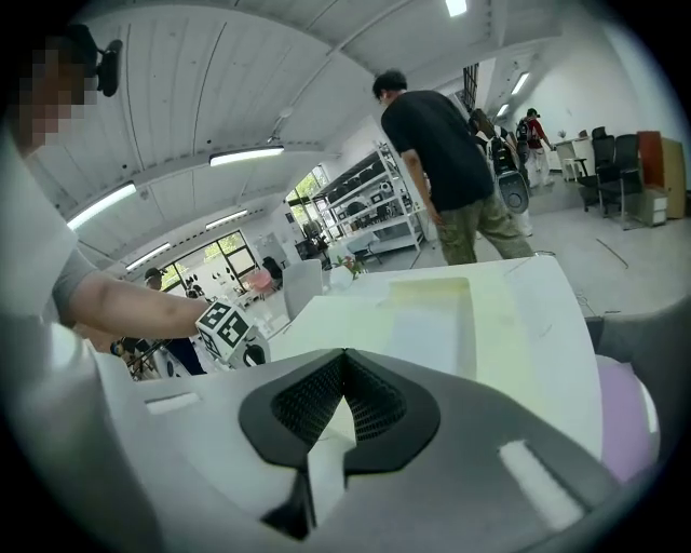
Do you think the point at 452,311 or the point at 352,189 is closer to the camera?
point at 452,311
what's the gap in depth from the point at 208,199 to the point at 259,286
Report lengths in metres. Number only.
1.88
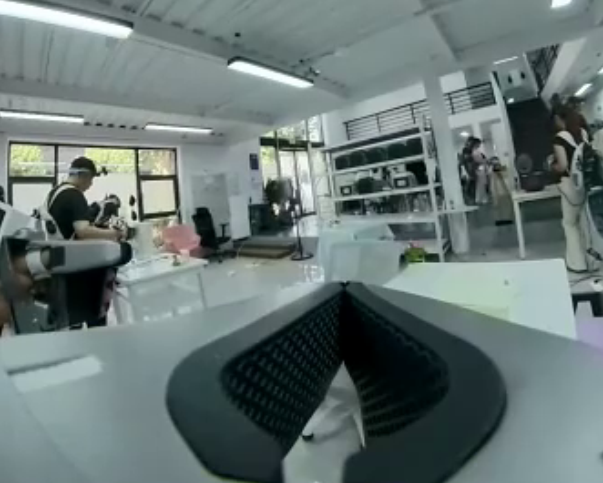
Do you think the point at 325,2 or the point at 283,31 is closer to the camera?
point at 325,2
what's the gap in depth from the point at 512,276 to the point at 467,48
Report lengths in metres. Number only.
1.83
